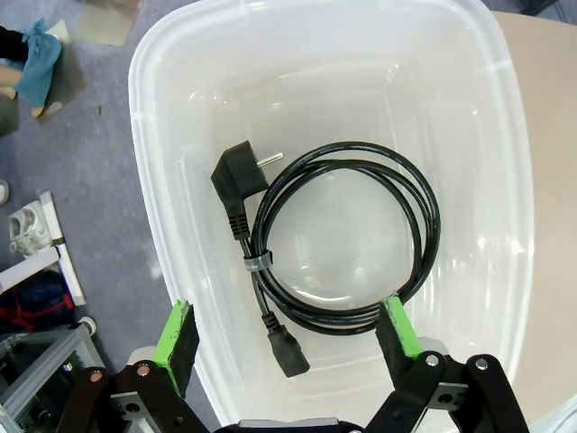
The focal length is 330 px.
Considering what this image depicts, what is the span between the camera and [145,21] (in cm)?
100.3

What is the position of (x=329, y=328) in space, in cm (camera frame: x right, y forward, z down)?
(3.5, 27.0, 9.1)

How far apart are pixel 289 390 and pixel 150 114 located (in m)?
0.276

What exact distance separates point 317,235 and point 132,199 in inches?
42.13

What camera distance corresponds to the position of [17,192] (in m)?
1.108

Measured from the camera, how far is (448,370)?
0.091m

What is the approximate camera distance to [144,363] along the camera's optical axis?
94 millimetres

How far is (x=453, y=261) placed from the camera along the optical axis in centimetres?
24.6

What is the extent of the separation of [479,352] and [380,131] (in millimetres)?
198

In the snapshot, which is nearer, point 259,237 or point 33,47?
point 259,237

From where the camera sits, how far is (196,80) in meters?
0.210

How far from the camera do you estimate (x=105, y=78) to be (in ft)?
3.421

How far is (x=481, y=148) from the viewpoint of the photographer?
18.1 cm

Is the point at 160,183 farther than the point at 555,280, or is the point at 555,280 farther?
the point at 555,280

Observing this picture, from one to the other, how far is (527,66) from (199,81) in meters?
0.325

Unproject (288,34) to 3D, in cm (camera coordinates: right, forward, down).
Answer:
(0.0, 18.3, -11.9)

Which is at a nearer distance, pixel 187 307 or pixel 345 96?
pixel 187 307

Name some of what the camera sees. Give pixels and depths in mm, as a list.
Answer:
- bin (144, 180): 154 mm
